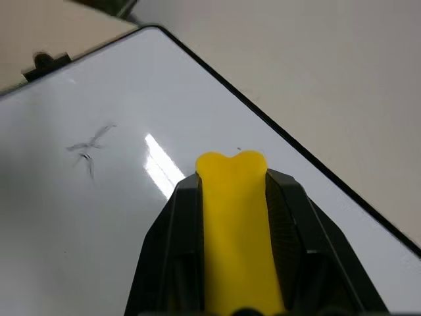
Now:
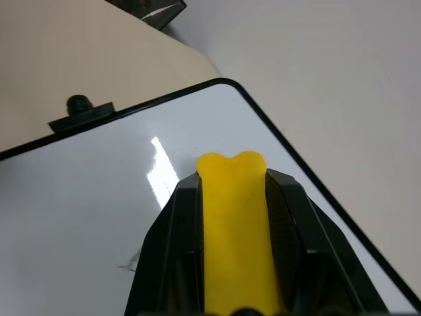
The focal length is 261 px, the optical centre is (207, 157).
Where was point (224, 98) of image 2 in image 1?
[148, 35]
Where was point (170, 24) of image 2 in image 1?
[132, 12]
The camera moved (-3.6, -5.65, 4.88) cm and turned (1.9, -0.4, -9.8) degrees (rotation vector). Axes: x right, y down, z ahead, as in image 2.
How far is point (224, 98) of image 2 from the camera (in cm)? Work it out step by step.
Same point in image 1: (148, 35)
Lens distortion: small
With the camera's turn undone = (148, 35) rotated by (-1.9, 0.4, 9.8) degrees = (171, 38)
Parallax in y = 38 - 98 = -60 px
Pixels from centre = 38 - 157 = -119 px
Depth = (focal length * move down - pixels from centre * move ahead) / parallax = (261 * (-5.65) - (-119) * 4.88) / (-60) = (-1474.65 - (-580.72)) / (-60) = -893.93 / (-60) = 14.9 cm
